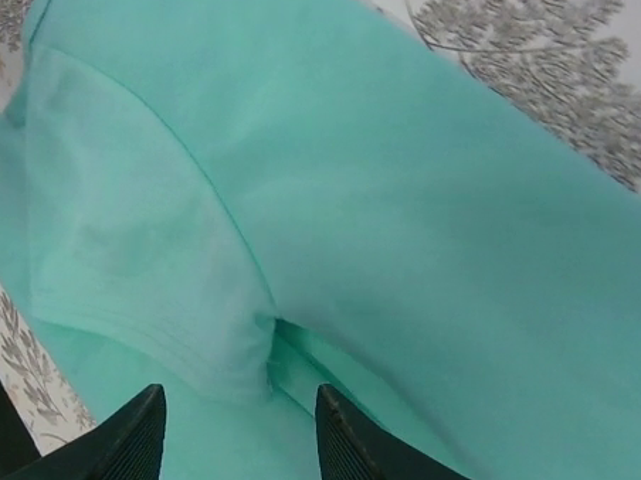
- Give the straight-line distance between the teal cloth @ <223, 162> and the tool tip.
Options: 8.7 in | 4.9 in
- 4.9 in
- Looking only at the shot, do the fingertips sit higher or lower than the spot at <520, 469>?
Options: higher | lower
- higher
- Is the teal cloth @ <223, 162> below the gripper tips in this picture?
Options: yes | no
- no
